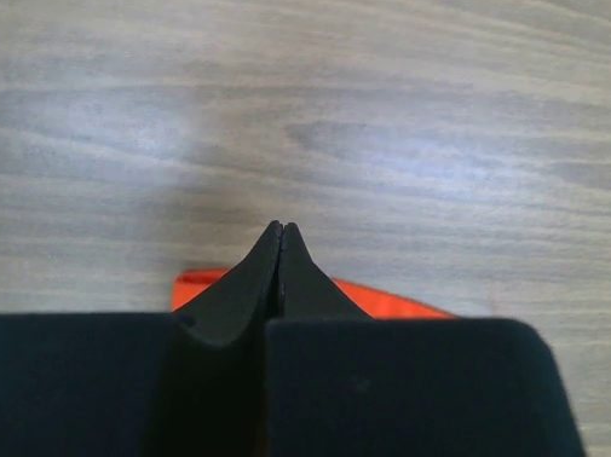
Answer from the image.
> Say how far the tool tip is from the wrinkled orange cloth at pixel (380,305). (in cm)
About 6.8cm from the wrinkled orange cloth.
